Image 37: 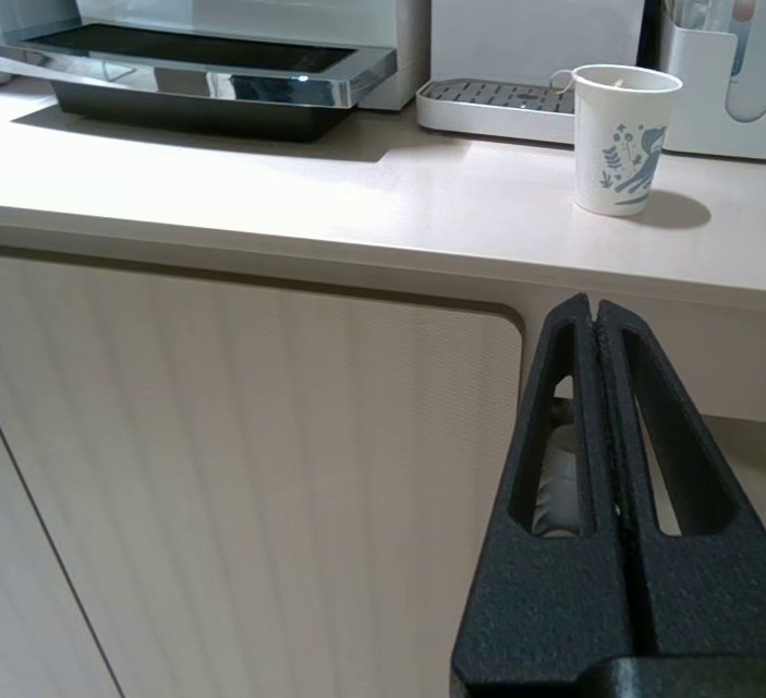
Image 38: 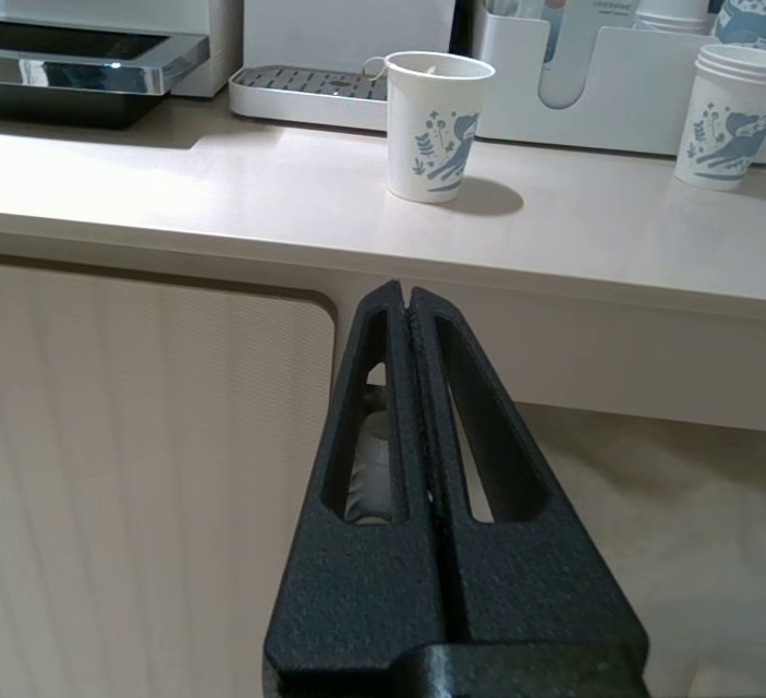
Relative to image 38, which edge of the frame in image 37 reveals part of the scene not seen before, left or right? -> left
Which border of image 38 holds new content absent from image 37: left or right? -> right
